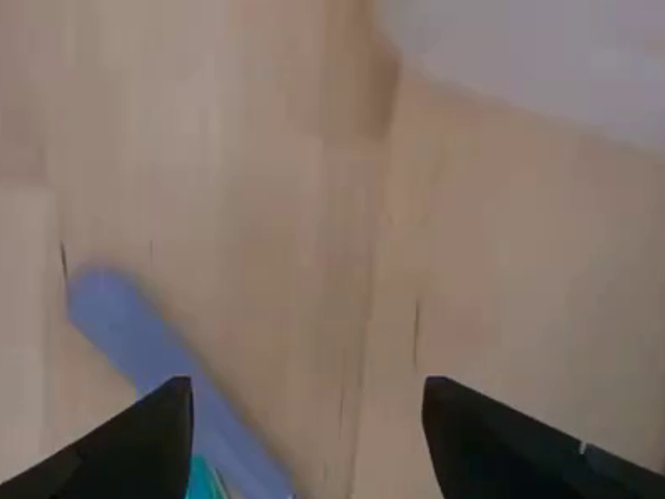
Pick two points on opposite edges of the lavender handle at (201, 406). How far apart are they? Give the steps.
True span ~ 8.5 cm
Edge pixels: (79, 278), (288, 498)
Span in the image = sqrt((288 - 79)**2 + (498 - 278)**2) = 303 px
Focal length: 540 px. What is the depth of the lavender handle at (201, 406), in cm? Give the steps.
Distance from the camera = focal length * true span / span in the image = 540 * 8.5 / 303 = 15.1 cm
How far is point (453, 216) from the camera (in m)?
0.151
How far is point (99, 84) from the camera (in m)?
0.141
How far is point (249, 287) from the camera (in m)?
0.151
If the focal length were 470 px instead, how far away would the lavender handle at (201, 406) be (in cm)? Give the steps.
Distance from the camera = focal length * true span / span in the image = 470 * 8.5 / 303 = 13.2 cm
